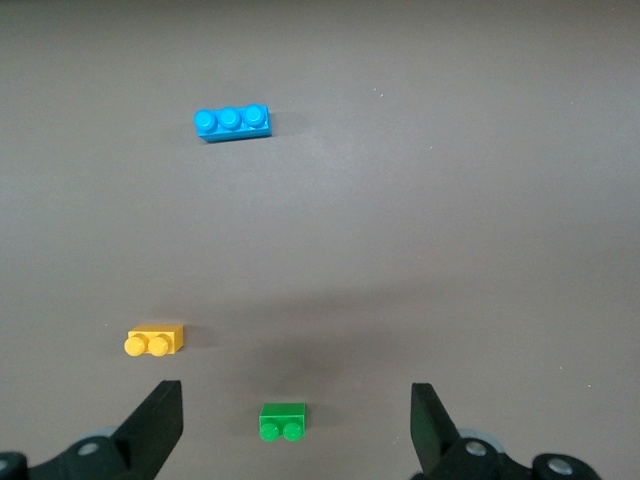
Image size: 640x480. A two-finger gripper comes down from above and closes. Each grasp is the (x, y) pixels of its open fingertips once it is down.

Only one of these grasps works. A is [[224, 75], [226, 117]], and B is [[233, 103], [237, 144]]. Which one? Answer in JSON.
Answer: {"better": "B", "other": "finger_hits_object"}

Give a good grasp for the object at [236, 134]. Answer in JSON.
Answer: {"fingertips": [[232, 104], [237, 143]]}

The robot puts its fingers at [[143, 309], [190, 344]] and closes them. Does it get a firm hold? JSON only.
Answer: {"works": false, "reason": "slips"}

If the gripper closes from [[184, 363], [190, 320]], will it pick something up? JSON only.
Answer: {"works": false, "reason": "slips"}

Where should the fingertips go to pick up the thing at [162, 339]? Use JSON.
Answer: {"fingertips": [[128, 326], [182, 350]]}

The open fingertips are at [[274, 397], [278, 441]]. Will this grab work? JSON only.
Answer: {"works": true}

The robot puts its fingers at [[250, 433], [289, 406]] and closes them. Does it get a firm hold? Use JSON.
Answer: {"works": false, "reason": "slips"}

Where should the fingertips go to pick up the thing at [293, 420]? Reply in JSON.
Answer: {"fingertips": [[256, 419], [308, 421]]}

